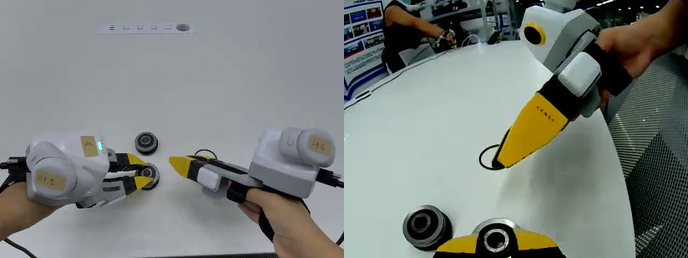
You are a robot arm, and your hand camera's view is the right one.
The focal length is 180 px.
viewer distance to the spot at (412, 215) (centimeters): 12.4
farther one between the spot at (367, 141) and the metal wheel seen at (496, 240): spot at (367, 141)
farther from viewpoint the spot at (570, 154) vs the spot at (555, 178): spot at (570, 154)
